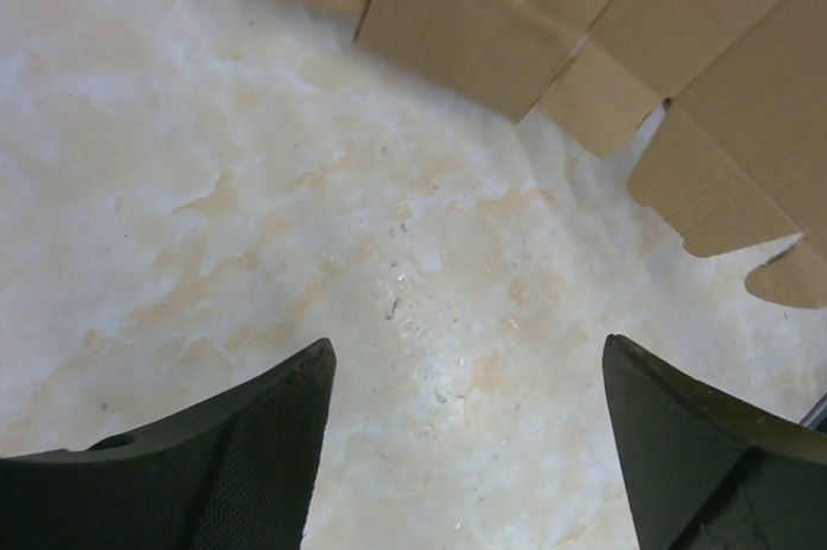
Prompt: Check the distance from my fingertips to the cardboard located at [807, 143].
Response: roughly 16.3 cm

